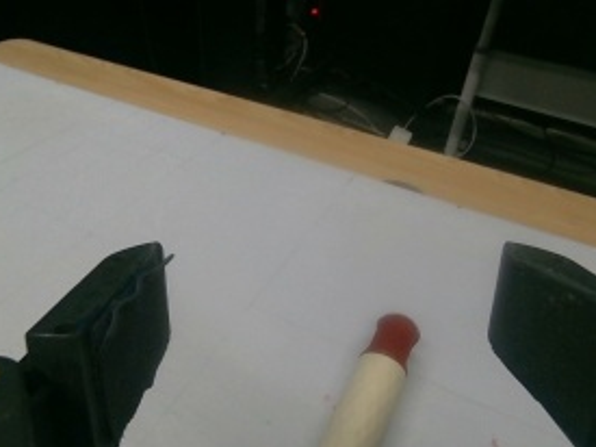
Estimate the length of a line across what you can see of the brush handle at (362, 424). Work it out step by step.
Physical size ≈ 2.2 cm
Edges: (335, 411), (384, 434)
Apparent size = sqrt((384 - 335)^2 + (434 - 411)^2) = 54 px
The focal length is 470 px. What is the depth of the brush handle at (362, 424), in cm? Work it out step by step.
Distance = focal length * physical size / apparent size = 470 * 2.2 / 54 = 19.1 cm
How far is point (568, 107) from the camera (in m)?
1.383
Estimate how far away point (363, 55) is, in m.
1.746
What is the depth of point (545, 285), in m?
0.084
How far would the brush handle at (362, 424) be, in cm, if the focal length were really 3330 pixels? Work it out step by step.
Distance = focal length * physical size / apparent size = 3330 * 2.2 / 54 = 135.7 cm
